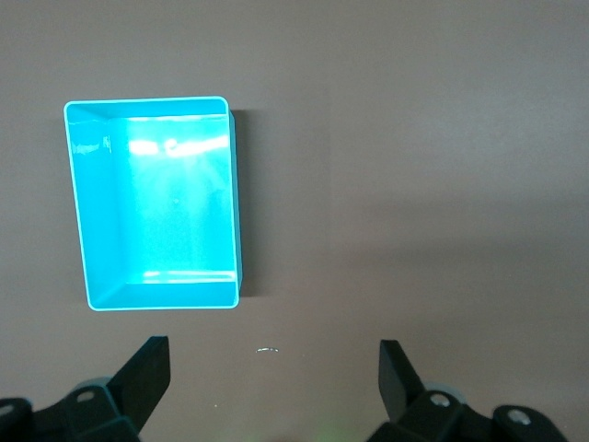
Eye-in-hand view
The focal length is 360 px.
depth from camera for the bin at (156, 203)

The camera sees the bin at (156, 203) at a depth of 63.5 cm.

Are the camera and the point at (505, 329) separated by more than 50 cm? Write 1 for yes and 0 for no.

1

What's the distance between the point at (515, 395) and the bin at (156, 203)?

The direct distance between the point at (515, 395) and the bin at (156, 203) works out to 78.0 cm.

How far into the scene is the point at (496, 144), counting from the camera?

In camera coordinates, the point at (496, 144) has a depth of 61.7 cm.

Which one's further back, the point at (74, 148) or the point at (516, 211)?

Between the point at (74, 148) and the point at (516, 211), the one lying at greater depth is the point at (516, 211).

